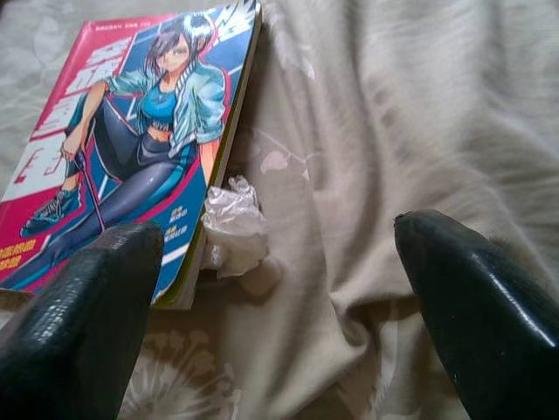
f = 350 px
In this photo, which way must the book travel vertically to reach the white tissue: up or down?
=> down
Relative to the book, tell me if the white tissue is right or left in the image.
=> right
Is the white tissue too wide for the fingers, given they open to 7 cm? (yes/no)
=> no
